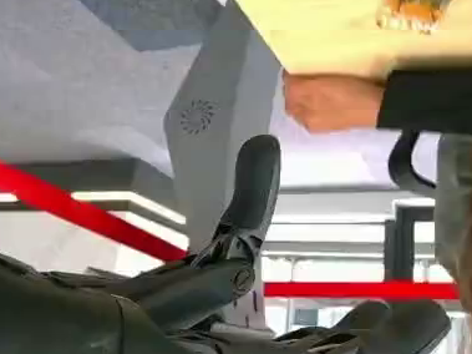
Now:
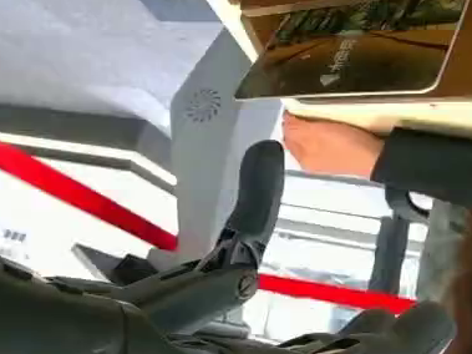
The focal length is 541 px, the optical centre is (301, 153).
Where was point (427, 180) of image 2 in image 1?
[433, 114]
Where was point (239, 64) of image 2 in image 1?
[226, 71]
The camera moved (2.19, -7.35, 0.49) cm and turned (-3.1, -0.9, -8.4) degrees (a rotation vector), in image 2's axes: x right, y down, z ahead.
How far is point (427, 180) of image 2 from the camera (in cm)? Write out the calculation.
In image 1: (433, 114)
Lens distortion: small
With the camera's turn undone = (433, 114) rotated by (3.1, 0.9, 8.4) degrees = (449, 105)
Shift in y = 105 − 180 = -75 px
Pixels from centre = 105 − 153 = -48 px
Depth = (focal length × move down − pixels from centre × move ahead) ÷ shift = (541 × (-7.35) − (-48) × 0.49) ÷ (-75) = (-3976.35 − (-23.52)) ÷ (-75) = -3952.83 ÷ (-75) = 52.7 cm
